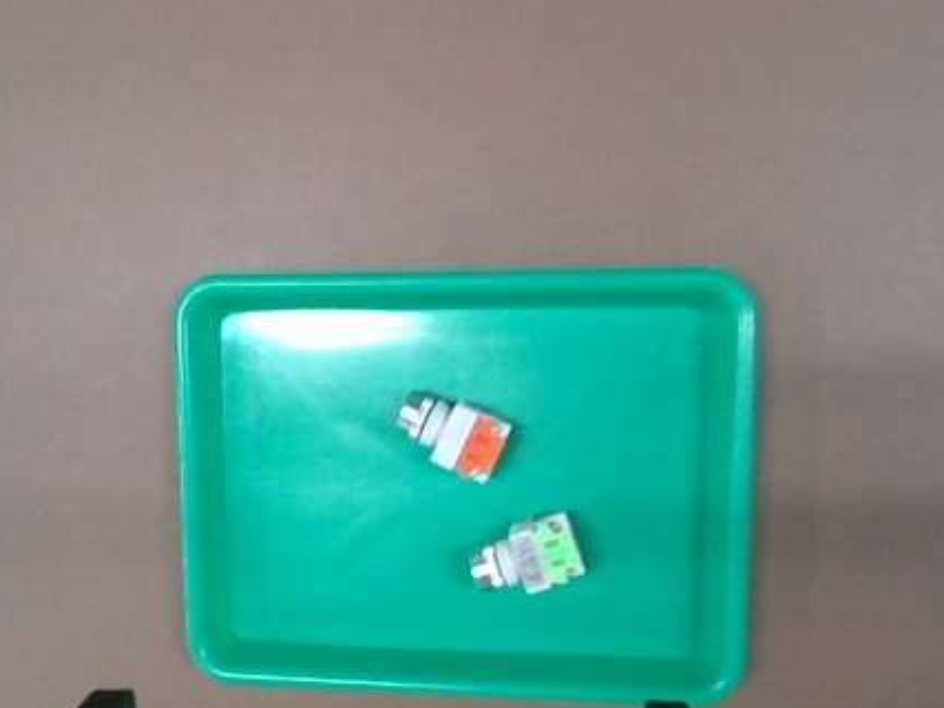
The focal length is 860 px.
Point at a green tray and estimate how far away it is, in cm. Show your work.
Position in the image: (328, 538)
Endpoints: (182, 486), (750, 486)
Span in pixels = 750 − 182 = 568 px
True span ≈ 33.8 cm
Distance = focal length × true span / span in pixels = 860 × 33.8 / 568 = 51.2 cm
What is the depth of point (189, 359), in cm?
52.1
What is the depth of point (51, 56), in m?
0.530
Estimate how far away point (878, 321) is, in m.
0.490
